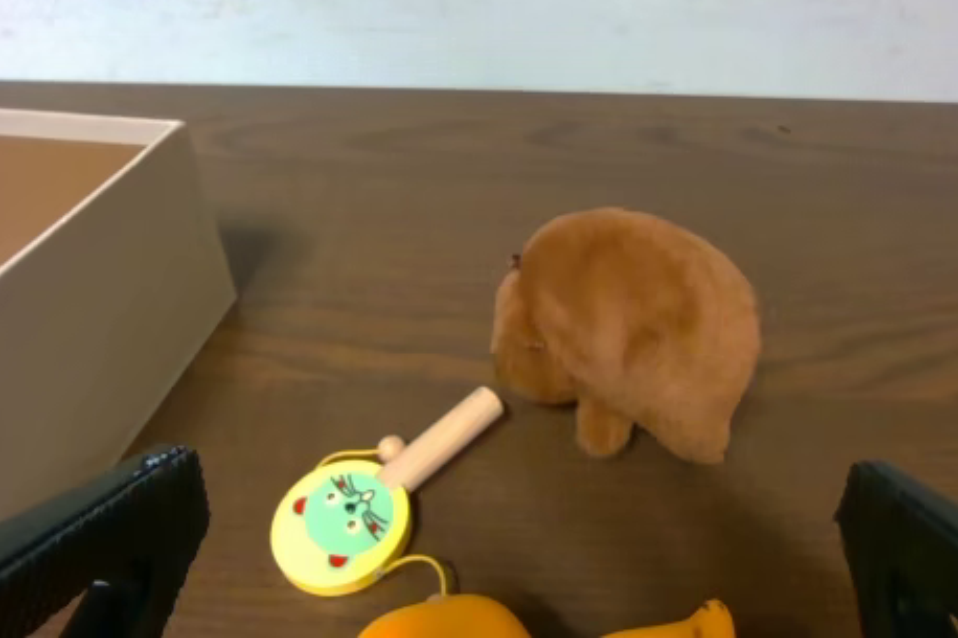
Determine if the end effector, advanced 10in along its pointing direction, would still be short of the plush at pixel (628, 323). -> No.
For this frame, decide whether the end effector is aligned with the plush at pixel (628, 323) to within 1in. -> No.
my fingertips and the square white cardboard box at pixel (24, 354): how far apart (inches)? Round it. -> 8in.
